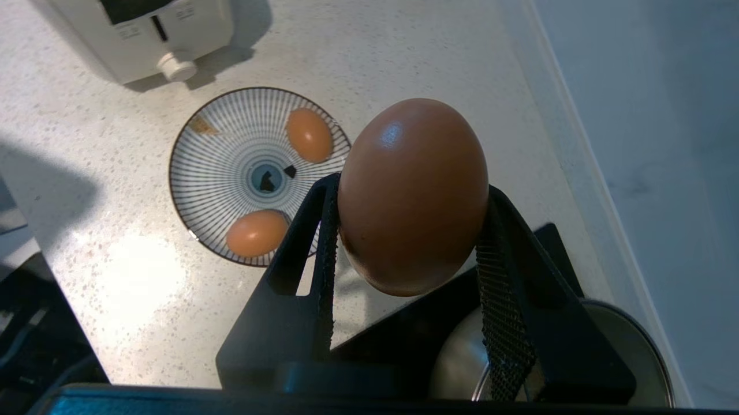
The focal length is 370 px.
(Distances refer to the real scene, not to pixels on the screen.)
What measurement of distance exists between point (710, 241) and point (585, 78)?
0.760 feet

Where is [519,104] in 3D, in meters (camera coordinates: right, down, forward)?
(0.186, -0.132, 0.474)

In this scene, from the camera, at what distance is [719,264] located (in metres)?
0.416

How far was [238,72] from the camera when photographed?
0.381 meters

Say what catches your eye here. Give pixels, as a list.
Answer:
- brown egg (413, 196)

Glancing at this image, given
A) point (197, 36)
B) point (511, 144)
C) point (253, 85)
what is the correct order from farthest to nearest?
1. point (511, 144)
2. point (253, 85)
3. point (197, 36)

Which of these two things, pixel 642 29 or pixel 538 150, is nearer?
pixel 642 29

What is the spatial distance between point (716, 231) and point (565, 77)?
242 millimetres

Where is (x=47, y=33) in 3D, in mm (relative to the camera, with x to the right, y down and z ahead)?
(-295, -158, 336)

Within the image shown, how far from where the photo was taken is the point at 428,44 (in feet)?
1.459

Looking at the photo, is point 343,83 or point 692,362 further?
point 692,362

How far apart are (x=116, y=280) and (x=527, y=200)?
0.459 m

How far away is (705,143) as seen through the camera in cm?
37.9

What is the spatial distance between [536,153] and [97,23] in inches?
17.94

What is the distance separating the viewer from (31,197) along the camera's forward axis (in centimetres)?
32.5

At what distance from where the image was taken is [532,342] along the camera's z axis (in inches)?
3.04

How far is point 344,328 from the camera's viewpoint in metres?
0.388

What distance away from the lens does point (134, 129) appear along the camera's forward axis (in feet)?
1.152
